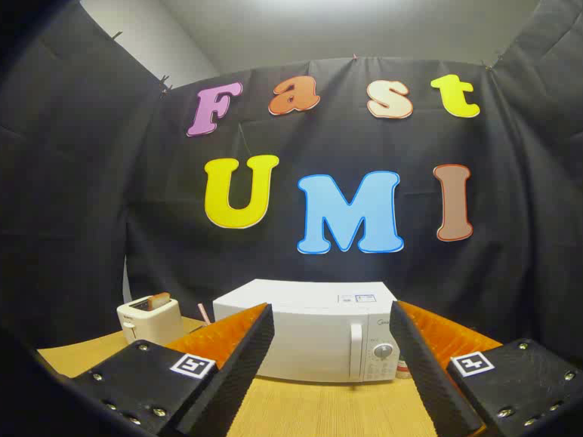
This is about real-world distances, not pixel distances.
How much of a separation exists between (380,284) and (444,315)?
13.09 inches

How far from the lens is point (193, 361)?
0.079 meters

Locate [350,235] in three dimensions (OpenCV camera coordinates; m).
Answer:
(0.188, 0.065, 0.774)

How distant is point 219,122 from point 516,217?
128.0cm

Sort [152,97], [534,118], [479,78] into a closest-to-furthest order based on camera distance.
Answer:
[534,118] → [479,78] → [152,97]

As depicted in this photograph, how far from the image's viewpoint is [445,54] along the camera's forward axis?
1.331m

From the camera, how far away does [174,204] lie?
37.24 inches

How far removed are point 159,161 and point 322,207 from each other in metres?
0.793

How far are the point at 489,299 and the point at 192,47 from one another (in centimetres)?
304.3

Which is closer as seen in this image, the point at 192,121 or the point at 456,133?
the point at 456,133

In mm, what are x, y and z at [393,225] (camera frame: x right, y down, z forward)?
(323, 27, 744)

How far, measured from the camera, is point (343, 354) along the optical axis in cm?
41.3

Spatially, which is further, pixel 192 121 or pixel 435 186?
pixel 192 121

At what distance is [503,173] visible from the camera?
0.645 metres

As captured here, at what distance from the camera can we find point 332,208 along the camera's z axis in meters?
0.802

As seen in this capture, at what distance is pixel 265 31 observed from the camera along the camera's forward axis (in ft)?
5.321

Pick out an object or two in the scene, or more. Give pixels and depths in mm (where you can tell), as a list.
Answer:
- thin pink stick (203, 313): 668 mm
- white toaster (149, 319): 509 mm
- white microwave (317, 334): 425 mm
- wooden table (298, 417)

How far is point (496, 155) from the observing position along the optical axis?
0.663m
